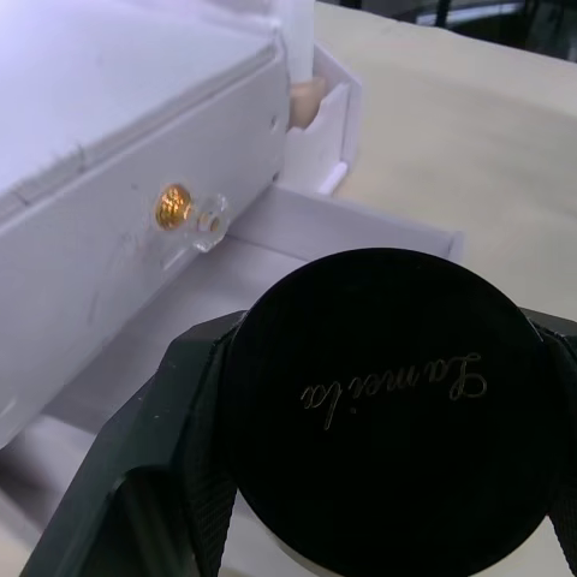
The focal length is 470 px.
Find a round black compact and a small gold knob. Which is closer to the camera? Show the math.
Round black compact: pixel (393, 402), depth ~ 7.0 cm
Small gold knob: pixel (173, 204), depth ~ 14.5 cm
Depths: 7.0 < 14.5
Closer to the camera: round black compact
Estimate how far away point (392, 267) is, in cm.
7.7
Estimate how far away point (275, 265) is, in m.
0.240
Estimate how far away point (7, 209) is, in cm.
9.9
